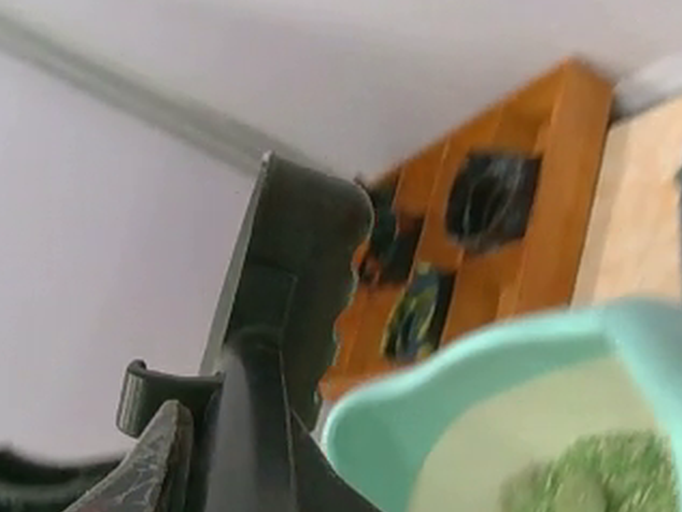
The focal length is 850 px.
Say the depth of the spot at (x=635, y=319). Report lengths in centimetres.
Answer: 32.5 centimetres.
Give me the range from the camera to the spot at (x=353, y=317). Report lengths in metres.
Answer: 0.890 metres.
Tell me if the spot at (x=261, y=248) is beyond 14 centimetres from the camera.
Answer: Yes.
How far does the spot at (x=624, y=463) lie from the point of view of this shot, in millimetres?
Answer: 516 millimetres.
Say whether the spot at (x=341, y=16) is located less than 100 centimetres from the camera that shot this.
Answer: Yes.
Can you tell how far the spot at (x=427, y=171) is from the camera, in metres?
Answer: 0.897 metres.
